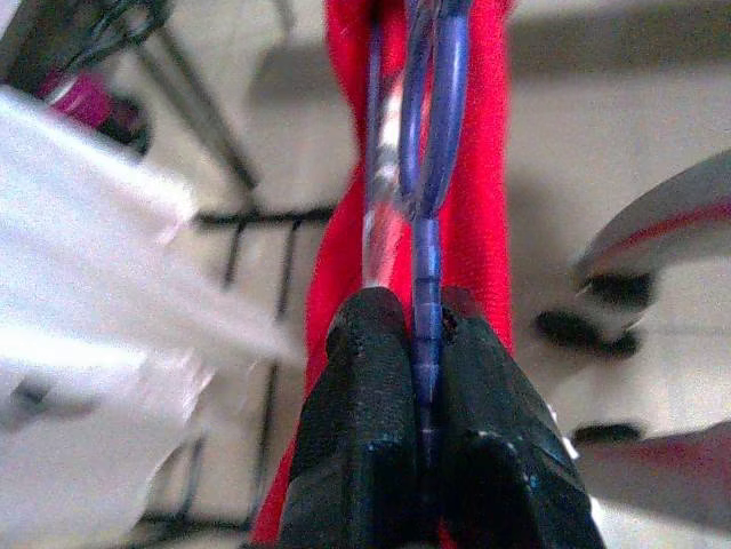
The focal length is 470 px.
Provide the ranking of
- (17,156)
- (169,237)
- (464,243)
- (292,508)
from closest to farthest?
(292,508) → (464,243) → (17,156) → (169,237)

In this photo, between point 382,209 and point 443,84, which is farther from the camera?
point 382,209

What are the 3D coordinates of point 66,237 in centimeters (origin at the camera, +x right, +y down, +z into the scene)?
(-28.9, -3.8, 43.9)

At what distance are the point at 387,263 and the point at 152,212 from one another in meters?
0.44

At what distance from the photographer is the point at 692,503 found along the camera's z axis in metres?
0.36

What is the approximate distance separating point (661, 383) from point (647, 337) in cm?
8.5

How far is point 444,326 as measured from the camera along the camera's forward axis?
0.08 metres

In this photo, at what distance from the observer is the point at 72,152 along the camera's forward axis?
15.82 inches

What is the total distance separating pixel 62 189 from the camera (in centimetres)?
41.2

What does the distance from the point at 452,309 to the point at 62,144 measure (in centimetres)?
43.4

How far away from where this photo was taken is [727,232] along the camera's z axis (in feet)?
1.37

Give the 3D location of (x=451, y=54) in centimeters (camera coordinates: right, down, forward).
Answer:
(1.3, -3.3, 6.8)

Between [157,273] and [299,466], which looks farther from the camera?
[157,273]

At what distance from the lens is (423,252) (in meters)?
0.08

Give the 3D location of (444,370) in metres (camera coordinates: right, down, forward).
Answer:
(0.011, 0.014, 0.068)

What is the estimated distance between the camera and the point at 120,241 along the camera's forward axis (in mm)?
483

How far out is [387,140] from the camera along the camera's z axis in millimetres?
136

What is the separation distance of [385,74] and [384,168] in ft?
0.14

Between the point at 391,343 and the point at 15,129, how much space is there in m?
0.42

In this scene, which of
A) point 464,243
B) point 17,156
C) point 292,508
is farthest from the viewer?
point 17,156

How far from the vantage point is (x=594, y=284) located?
61.0 centimetres

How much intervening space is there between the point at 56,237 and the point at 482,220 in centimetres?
45.4

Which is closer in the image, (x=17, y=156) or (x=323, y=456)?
(x=323, y=456)
